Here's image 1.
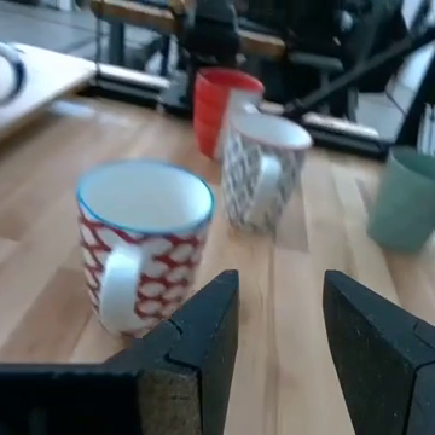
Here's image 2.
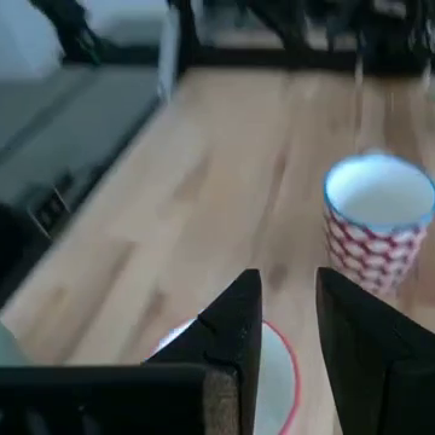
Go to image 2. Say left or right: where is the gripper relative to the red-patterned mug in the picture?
Left.
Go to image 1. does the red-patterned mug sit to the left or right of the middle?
Left.
